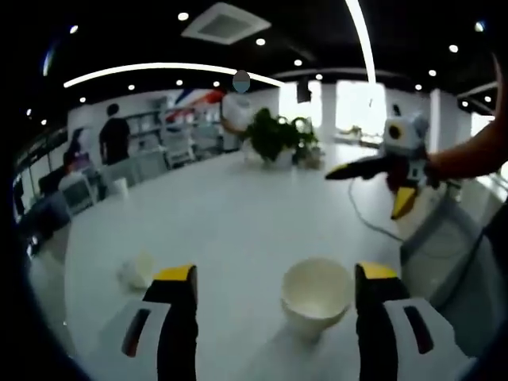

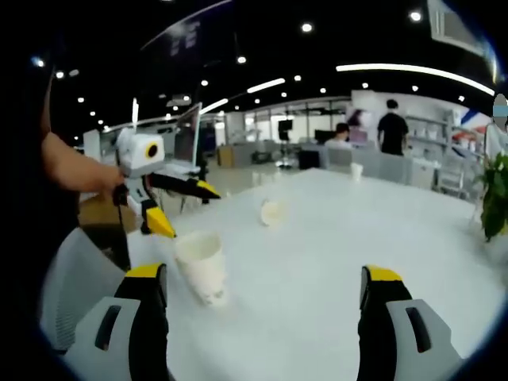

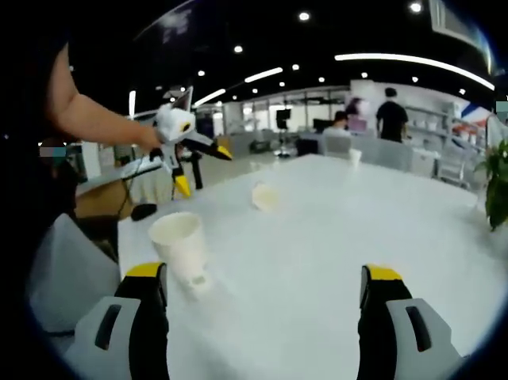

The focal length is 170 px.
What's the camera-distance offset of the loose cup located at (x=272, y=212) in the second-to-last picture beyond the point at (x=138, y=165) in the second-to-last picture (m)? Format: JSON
{"answer_m": 0.283}
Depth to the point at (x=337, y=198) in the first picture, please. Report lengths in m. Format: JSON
{"answer_m": 0.538}
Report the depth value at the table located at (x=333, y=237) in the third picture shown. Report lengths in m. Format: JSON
{"answer_m": 0.308}
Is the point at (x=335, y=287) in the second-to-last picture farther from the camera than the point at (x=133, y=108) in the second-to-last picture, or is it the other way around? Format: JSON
{"answer": "point at (x=133, y=108) in the second-to-last picture"}
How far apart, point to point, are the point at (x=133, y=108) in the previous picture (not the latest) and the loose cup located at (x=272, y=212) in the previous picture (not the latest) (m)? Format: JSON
{"answer_m": 6.004}
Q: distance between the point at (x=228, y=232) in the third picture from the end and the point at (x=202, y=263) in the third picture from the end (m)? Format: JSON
{"answer_m": 0.114}
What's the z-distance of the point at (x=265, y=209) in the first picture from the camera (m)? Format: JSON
{"answer_m": 0.495}
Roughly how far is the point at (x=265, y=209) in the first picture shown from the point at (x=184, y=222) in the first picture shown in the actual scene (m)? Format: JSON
{"answer_m": 0.241}
